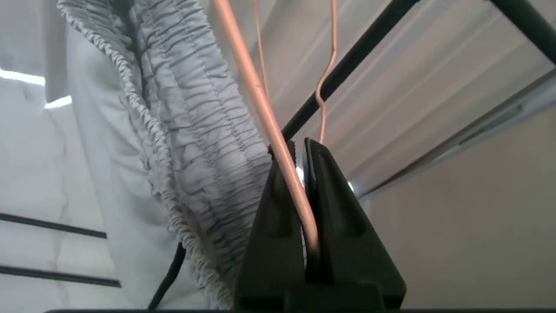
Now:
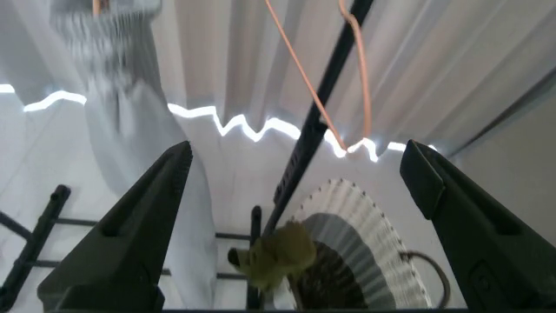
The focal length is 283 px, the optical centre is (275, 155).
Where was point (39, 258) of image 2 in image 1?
out of view
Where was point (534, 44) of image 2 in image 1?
[434, 122]
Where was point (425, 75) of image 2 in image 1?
[355, 126]
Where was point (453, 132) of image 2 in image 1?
[367, 177]
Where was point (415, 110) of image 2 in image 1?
[341, 153]
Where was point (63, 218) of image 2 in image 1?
out of view
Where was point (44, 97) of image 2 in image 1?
out of view
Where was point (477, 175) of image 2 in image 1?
[380, 217]
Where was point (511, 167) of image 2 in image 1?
[405, 215]
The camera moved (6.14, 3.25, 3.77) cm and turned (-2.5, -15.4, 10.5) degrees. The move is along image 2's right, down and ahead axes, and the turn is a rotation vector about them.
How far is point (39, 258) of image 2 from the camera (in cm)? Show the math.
Match in image 1: out of view, so can't triangulate
Estimated depth ≈ 86.4 cm
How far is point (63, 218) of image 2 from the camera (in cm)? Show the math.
Match in image 1: out of view, so can't triangulate
Estimated depth ≈ 94.0 cm
